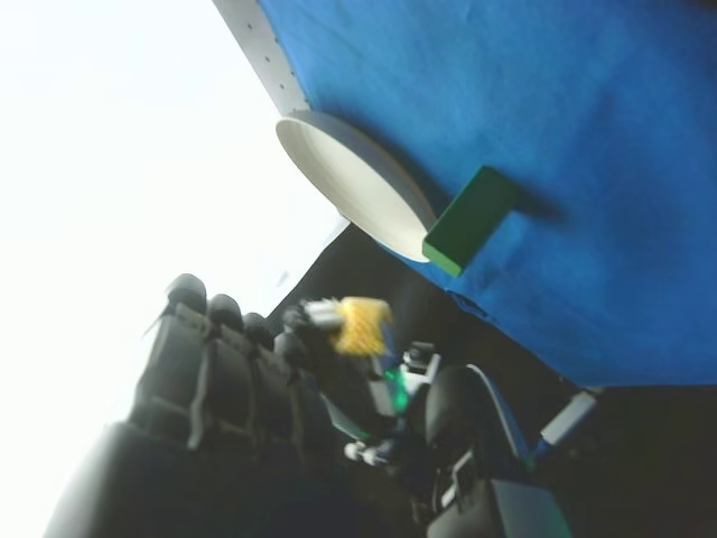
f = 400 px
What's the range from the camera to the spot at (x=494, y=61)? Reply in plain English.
The spot at (x=494, y=61) has a depth from the camera of 6.0 inches.
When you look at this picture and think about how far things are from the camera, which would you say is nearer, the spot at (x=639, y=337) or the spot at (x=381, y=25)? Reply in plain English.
From the camera's viewpoint, the closer of the spot at (x=639, y=337) and the spot at (x=381, y=25) is the spot at (x=381, y=25).
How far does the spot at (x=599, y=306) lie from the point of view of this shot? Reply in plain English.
The range from the camera to the spot at (x=599, y=306) is 10.7 inches.
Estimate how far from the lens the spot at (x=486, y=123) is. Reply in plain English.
The photo places the spot at (x=486, y=123) at a depth of 7.5 inches.
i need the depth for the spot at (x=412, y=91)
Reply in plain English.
From the viewpoint of this photo, the spot at (x=412, y=91) is 8.2 inches away.
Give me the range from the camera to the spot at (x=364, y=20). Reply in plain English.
The distance from the camera to the spot at (x=364, y=20) is 7.3 inches.
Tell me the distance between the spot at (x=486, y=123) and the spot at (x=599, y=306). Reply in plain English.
From the spot at (x=486, y=123) to the spot at (x=599, y=306) it is 6.4 inches.
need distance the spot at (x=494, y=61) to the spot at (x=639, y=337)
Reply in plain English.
The distance of the spot at (x=494, y=61) from the spot at (x=639, y=337) is about 8.6 inches.
